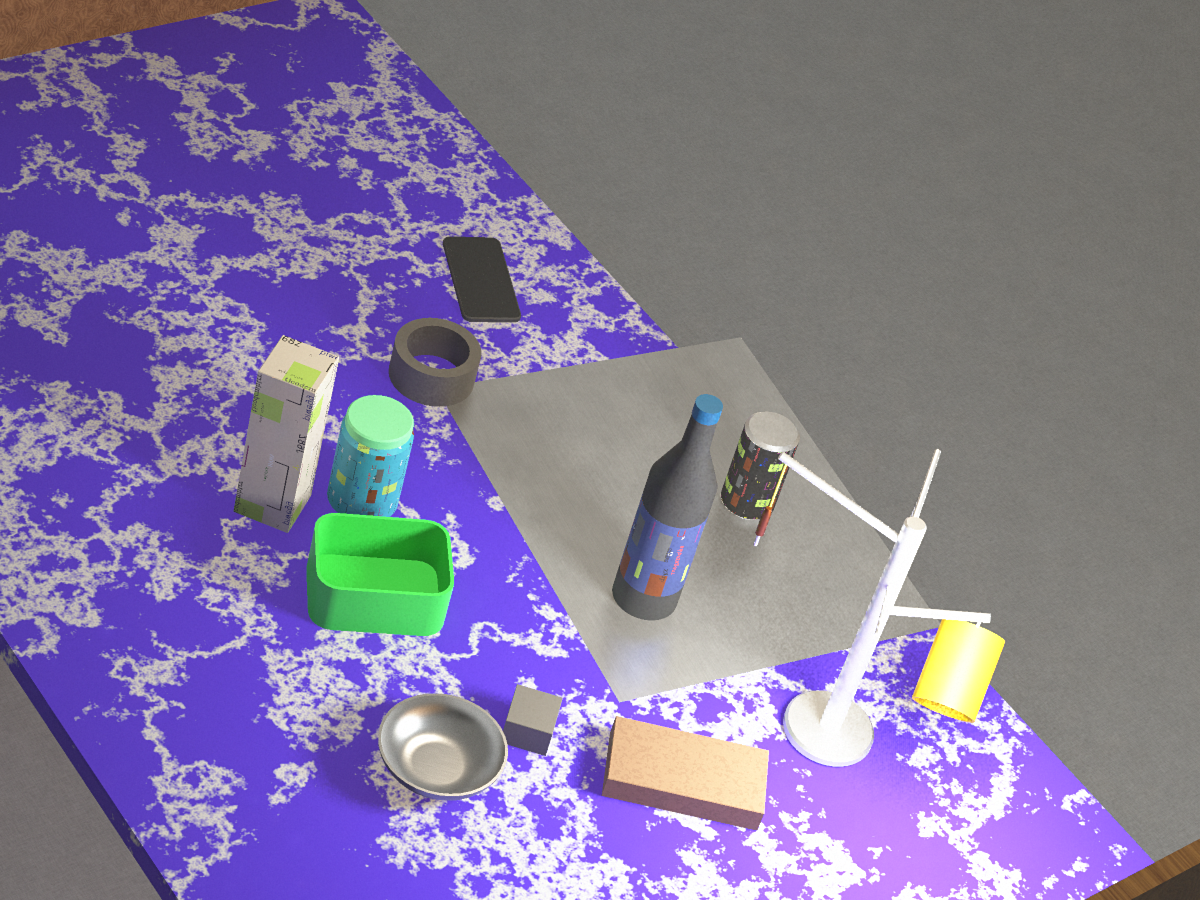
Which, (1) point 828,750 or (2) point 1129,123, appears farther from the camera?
(2) point 1129,123

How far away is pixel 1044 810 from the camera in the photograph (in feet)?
9.540

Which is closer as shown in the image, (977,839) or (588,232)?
(977,839)

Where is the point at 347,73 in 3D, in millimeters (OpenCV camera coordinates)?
(-341, -509, 3595)

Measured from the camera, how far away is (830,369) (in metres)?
4.708

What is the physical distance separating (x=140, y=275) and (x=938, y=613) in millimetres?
1082

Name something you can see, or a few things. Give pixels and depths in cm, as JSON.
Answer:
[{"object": "can", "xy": [759, 464], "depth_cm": 307.1}, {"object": "bowl", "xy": [442, 746], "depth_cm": 278.2}]

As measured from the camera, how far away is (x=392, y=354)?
10.383 feet

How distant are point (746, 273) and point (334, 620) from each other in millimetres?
2129

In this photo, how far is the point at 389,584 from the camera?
9.622ft

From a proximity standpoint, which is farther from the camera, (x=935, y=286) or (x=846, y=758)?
(x=935, y=286)

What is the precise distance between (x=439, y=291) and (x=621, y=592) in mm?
538

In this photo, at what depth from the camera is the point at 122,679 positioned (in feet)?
9.051

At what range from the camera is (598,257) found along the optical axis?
479.3 cm

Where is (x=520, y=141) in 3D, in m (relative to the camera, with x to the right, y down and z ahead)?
(-0.149, -0.579, 4.990)

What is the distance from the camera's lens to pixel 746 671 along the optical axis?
2960 millimetres

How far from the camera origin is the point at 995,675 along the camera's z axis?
425.0 centimetres

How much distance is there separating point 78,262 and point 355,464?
512 millimetres
